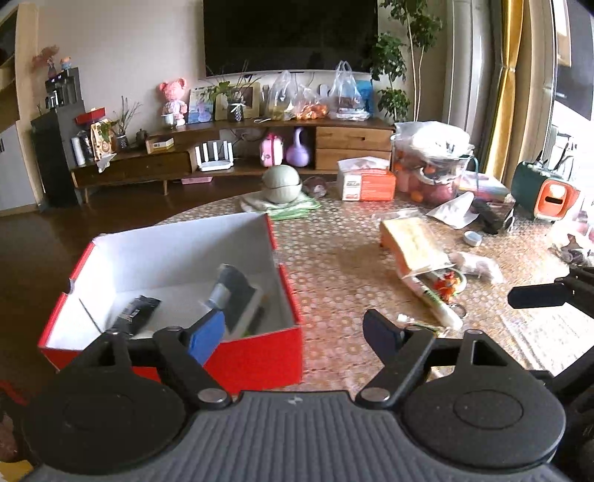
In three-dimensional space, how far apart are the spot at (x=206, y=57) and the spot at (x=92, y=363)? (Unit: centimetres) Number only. 207.5
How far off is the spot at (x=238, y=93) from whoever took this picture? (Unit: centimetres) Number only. 171.0
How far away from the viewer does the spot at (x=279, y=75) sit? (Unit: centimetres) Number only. 148.8
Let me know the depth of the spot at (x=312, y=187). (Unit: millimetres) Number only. 668
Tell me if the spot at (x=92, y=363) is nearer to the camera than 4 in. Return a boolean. True
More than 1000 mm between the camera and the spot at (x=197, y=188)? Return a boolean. True
